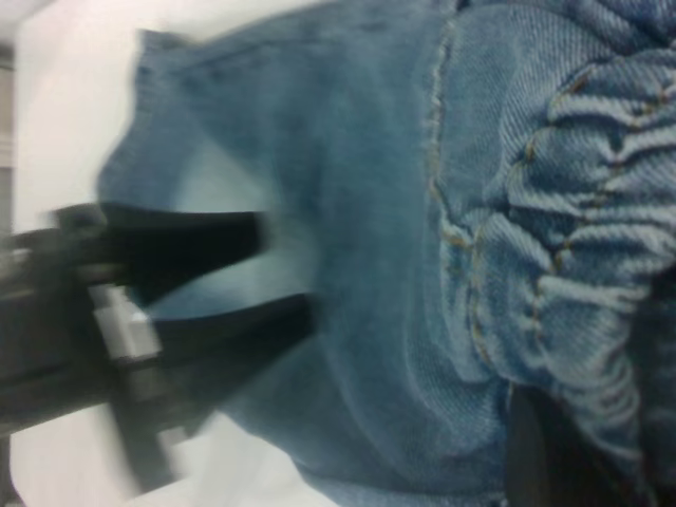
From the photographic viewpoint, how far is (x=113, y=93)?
585 millimetres

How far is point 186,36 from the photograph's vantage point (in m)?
0.46

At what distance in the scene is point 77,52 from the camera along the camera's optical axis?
2.167 ft

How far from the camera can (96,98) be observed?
62.2cm

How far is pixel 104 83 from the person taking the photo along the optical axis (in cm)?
60.4

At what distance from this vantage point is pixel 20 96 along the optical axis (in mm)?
854

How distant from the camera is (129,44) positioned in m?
0.55

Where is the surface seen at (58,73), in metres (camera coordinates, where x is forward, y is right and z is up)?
(0.719, -0.303, 0.208)

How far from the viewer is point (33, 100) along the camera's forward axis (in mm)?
804

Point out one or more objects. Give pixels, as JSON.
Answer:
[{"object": "gathered waistband", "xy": [592, 211]}]

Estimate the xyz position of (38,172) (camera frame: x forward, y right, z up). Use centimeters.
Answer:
(78.9, -35.7, 10.7)
